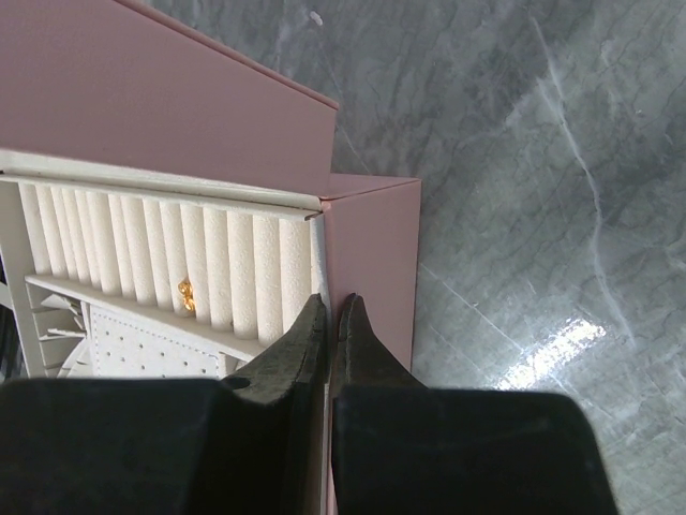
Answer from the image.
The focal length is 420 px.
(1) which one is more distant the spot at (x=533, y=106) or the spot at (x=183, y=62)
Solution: the spot at (x=533, y=106)
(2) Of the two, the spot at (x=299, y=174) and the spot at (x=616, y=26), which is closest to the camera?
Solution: the spot at (x=299, y=174)
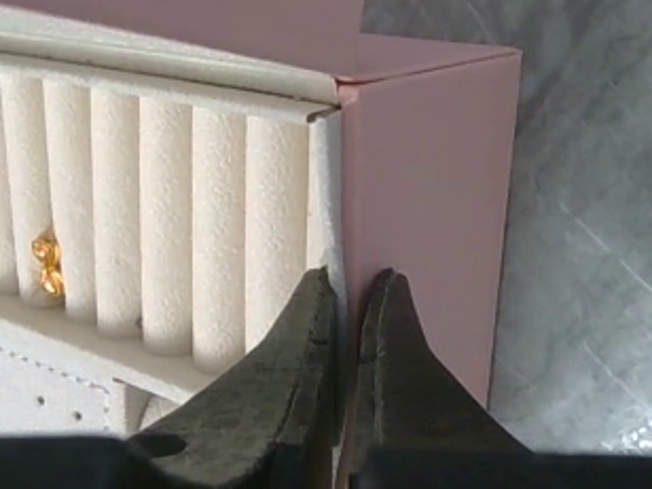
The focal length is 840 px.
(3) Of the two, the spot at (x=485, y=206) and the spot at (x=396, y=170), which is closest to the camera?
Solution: the spot at (x=396, y=170)
